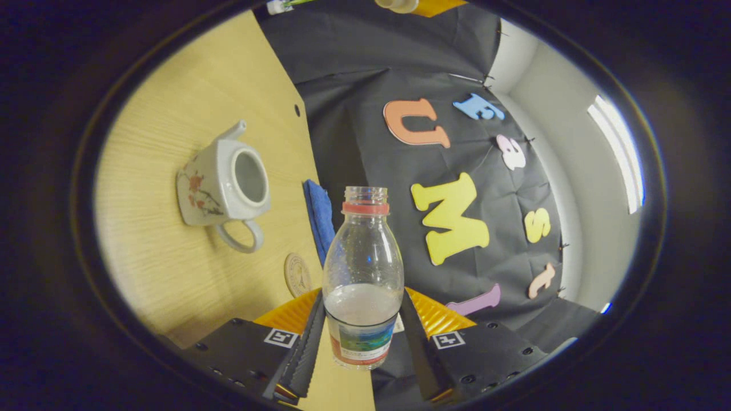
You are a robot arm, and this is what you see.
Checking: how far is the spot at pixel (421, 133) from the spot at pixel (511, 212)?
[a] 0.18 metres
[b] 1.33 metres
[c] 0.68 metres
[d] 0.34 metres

c

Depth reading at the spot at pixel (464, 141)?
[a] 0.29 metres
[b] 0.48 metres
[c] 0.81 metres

c

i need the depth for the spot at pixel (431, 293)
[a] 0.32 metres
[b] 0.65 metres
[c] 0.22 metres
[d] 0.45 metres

b

